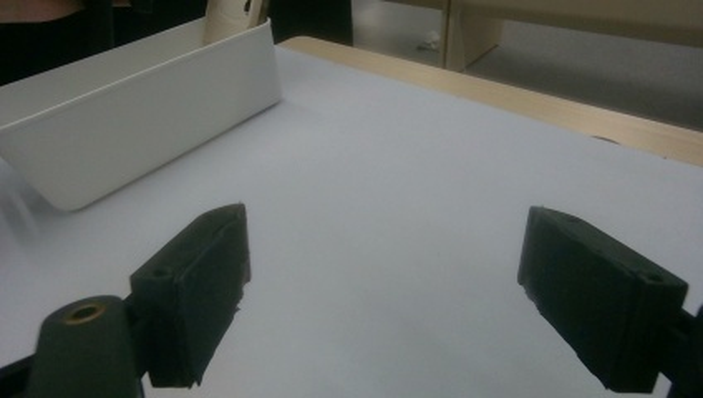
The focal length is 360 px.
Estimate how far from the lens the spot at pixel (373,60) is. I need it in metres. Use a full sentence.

Along the camera's viewing axis, the spot at pixel (373,60) is 0.571 m out.

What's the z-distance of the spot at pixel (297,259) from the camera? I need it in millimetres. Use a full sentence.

The spot at pixel (297,259) lies at roughly 266 mm from the camera.

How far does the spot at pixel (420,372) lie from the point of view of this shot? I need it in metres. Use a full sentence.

The estimated depth of the spot at pixel (420,372) from the camera is 0.199 m.

